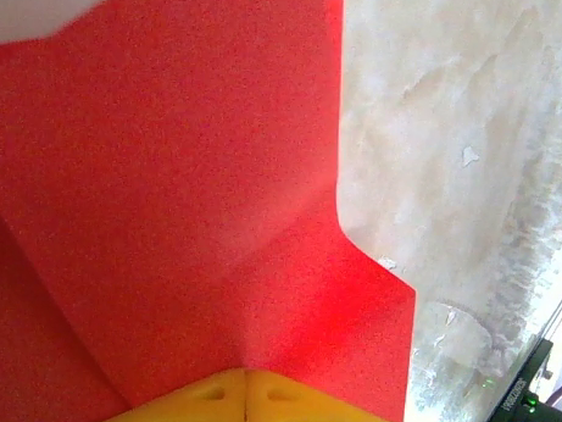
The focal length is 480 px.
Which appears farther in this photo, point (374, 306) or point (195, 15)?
point (374, 306)

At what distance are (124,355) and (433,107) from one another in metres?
0.097

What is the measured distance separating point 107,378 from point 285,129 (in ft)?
0.155

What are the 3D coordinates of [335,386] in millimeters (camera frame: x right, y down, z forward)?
(13, 40, 111)

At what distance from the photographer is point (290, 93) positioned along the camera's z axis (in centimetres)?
7.9

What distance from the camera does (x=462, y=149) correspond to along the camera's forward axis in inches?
5.96

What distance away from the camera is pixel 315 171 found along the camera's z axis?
0.090m

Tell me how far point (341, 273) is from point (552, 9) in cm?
14.2

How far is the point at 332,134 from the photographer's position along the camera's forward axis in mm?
91

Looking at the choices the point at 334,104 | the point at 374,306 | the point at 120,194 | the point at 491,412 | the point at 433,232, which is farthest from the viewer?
the point at 491,412

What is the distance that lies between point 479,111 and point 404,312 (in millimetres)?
69

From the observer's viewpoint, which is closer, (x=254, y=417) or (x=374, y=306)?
(x=254, y=417)

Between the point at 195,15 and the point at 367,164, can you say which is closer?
the point at 195,15

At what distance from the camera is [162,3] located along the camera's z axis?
0.187 feet

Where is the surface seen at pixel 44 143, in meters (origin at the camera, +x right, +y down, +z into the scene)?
(-0.026, -0.007, 0.050)

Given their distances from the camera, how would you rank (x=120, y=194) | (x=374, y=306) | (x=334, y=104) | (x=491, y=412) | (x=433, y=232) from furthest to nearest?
(x=491, y=412) → (x=433, y=232) → (x=374, y=306) → (x=334, y=104) → (x=120, y=194)

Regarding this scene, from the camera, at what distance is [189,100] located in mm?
64

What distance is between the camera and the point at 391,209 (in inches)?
4.90

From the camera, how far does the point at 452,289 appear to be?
18.7 cm

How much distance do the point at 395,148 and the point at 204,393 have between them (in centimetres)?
7.1

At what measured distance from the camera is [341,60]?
90 millimetres

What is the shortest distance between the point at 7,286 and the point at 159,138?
0.025m

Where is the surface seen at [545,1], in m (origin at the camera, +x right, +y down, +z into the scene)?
(0.090, -0.071, 0.172)
